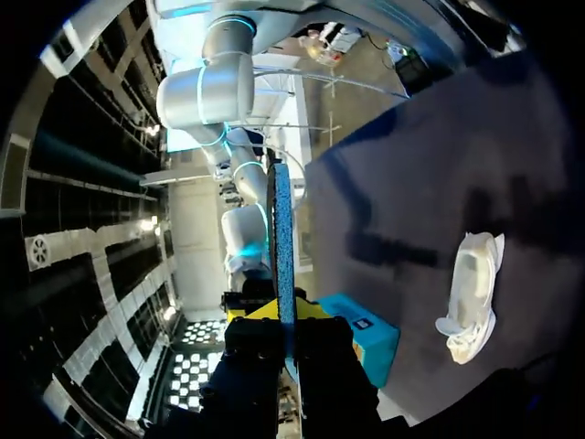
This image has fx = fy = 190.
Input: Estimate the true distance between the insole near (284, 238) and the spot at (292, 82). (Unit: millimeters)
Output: around 3506 millimeters
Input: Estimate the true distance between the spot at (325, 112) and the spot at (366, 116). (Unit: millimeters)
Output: around 830 millimeters
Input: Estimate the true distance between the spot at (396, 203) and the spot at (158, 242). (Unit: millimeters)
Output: around 8712 millimeters
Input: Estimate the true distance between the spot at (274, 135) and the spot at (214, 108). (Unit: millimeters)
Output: around 3944 millimeters
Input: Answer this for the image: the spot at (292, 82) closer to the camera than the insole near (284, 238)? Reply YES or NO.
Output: NO
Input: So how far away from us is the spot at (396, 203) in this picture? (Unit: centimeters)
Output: around 47.2 centimeters
